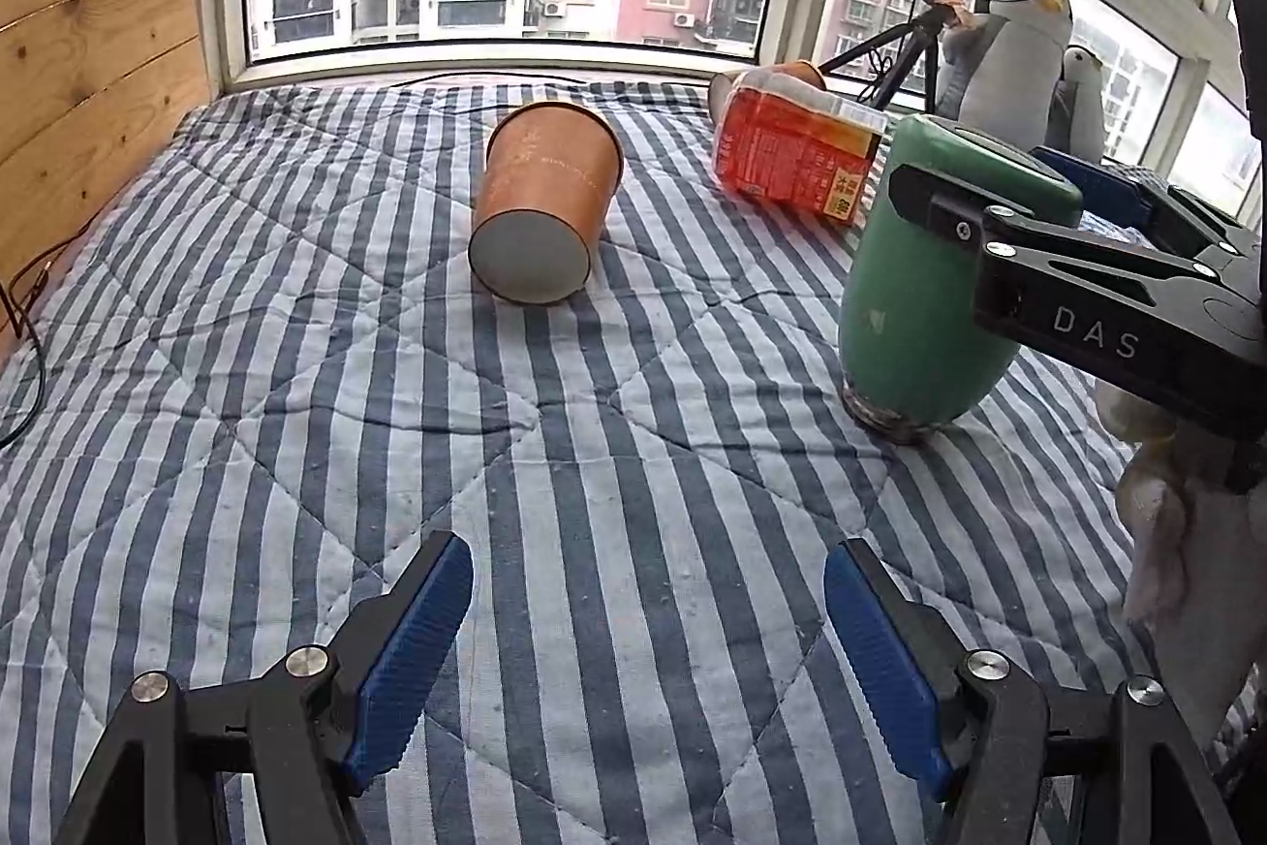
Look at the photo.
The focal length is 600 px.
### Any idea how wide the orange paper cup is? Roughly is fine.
Approx. 6cm

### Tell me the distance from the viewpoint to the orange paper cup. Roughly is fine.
Approx. 23cm

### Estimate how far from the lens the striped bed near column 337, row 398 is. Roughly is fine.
Approx. 20cm

